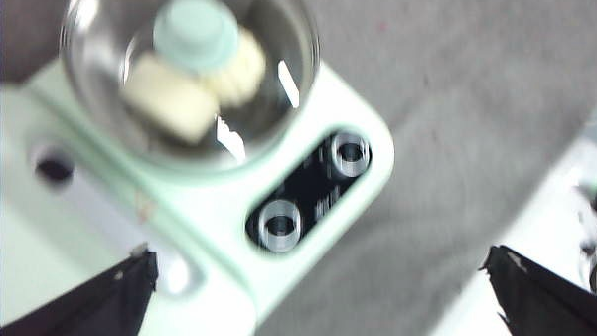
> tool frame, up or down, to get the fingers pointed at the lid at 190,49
Up.
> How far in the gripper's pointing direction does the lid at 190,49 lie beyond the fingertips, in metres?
Approximately 0.154 m.
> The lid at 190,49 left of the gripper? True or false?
True.
